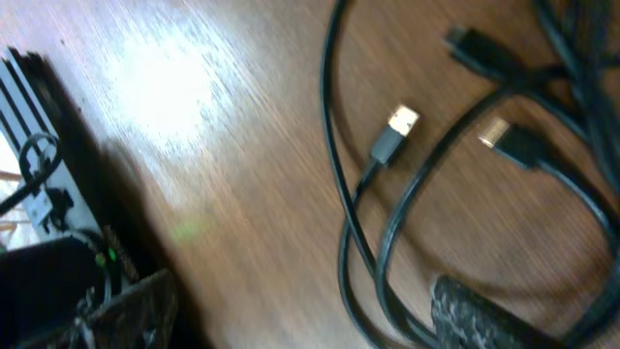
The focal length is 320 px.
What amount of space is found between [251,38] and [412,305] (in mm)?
188

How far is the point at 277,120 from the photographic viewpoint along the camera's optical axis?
198 millimetres

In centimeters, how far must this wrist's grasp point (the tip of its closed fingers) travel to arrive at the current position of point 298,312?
12.2

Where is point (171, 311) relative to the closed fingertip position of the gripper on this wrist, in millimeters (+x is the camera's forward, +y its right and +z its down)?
(-5, -39, 5)

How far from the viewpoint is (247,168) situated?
0.686ft

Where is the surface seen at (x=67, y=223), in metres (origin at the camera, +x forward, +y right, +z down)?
(0.239, -0.184, 0.038)

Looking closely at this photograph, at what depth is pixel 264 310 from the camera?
21.4 centimetres

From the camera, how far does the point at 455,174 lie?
0.531ft

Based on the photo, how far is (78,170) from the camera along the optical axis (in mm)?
245

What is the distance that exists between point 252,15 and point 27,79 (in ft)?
0.695

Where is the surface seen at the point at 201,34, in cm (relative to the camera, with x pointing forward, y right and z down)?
(21.4, -7.3, -9.5)

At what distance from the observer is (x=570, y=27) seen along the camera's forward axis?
0.453 feet

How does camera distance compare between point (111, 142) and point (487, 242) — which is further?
point (111, 142)

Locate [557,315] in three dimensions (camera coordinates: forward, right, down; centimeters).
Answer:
(15.0, 12.1, 6.8)

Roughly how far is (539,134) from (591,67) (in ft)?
0.109

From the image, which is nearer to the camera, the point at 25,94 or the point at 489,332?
the point at 489,332

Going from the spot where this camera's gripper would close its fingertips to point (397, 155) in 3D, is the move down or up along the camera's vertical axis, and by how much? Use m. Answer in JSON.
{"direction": "up", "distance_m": 0.045}

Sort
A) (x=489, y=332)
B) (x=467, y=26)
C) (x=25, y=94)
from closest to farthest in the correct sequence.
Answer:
(x=489, y=332)
(x=467, y=26)
(x=25, y=94)

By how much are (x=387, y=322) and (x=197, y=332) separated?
0.482 feet

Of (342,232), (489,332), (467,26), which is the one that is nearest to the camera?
(489,332)

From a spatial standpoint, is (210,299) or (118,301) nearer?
(118,301)

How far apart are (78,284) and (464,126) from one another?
24.3cm

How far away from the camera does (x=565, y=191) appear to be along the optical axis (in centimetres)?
14.5

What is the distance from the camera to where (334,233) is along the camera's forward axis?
190 mm

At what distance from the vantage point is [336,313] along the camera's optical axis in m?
0.194

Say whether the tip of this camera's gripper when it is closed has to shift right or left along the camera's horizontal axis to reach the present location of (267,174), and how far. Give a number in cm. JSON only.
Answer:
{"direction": "left", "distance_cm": 2.5}
